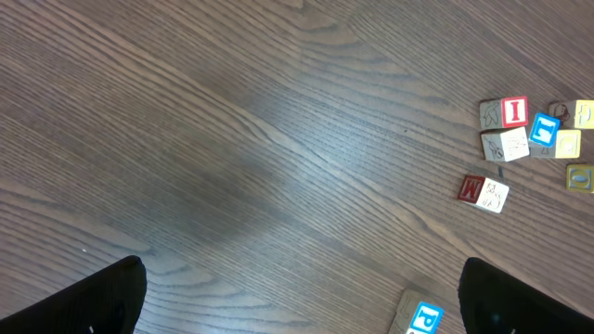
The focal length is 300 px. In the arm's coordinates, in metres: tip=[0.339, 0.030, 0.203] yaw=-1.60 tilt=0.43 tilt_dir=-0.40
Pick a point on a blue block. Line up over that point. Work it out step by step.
Blue block: pixel (545, 126)
Going straight down, the gripper lands at: (262, 188)
Offset right in the picture ≈ 0.290 m
Offset up in the picture ≈ 0.067 m
Picture right, in the arm's axes = (cos(yaw), sin(yaw)) = (cos(-1.60), sin(-1.60)) = (-0.029, -1.000)
Picture up, in the arm's axes = (-sin(yaw), cos(yaw)) = (1.000, -0.029)
Move = offset right × picture right + offset up × picture up = 0.290 × (-0.029, -1.000) + 0.067 × (1.000, -0.029) = (0.059, -0.292) m
Goal = tip + move = (0.339, 0.030) + (0.059, -0.292) = (0.398, -0.262) m
Length of the move = √(0.059² + (-0.292)²) = 0.298 m
Lined up to begin with (within 0.02 m)? 0.298 ≥ 0.02, so no
